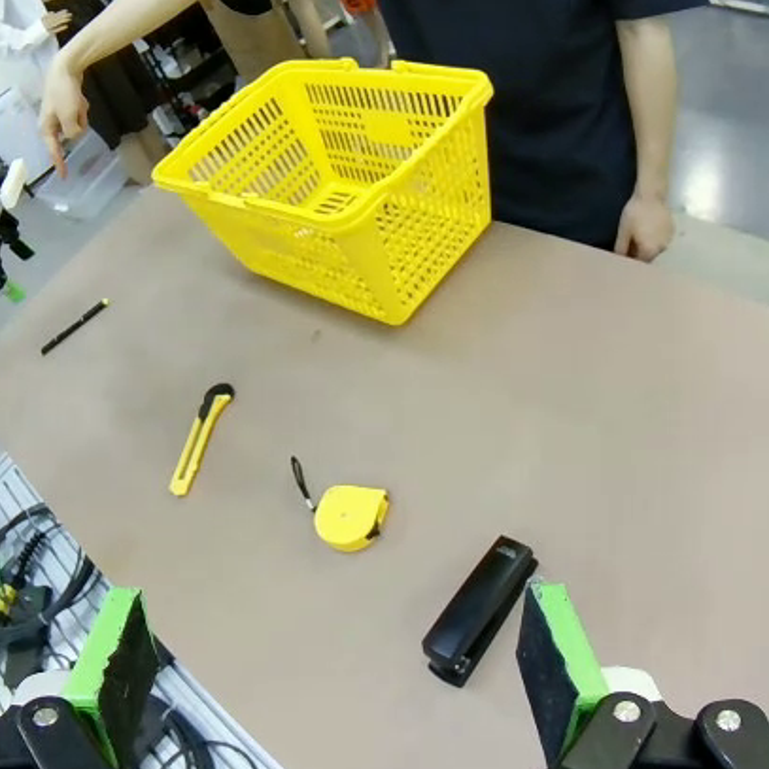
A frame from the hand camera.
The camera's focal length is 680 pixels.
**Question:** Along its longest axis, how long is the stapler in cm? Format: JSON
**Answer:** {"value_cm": 12.1}

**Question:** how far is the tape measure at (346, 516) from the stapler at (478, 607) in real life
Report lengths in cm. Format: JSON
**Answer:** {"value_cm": 15.9}

